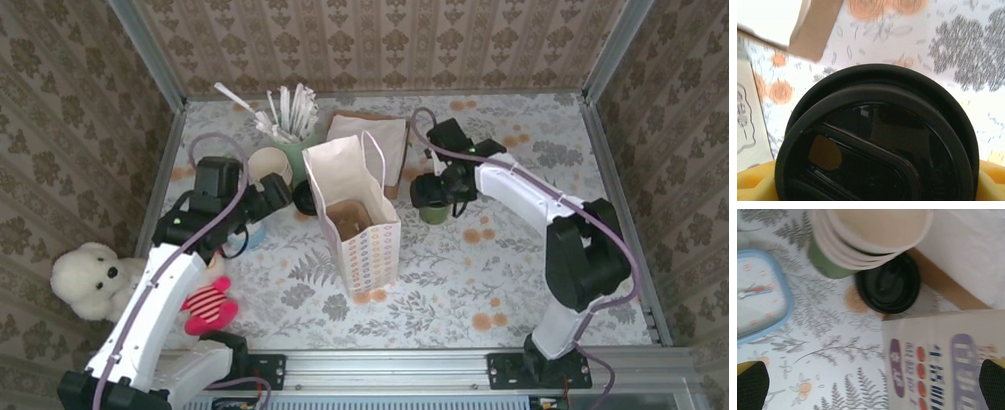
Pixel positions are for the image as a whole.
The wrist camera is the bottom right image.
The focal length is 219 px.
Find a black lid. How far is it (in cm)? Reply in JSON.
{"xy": [891, 283], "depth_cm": 30.9}
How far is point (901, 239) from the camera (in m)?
0.19
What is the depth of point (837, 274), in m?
0.25
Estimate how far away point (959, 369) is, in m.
0.18
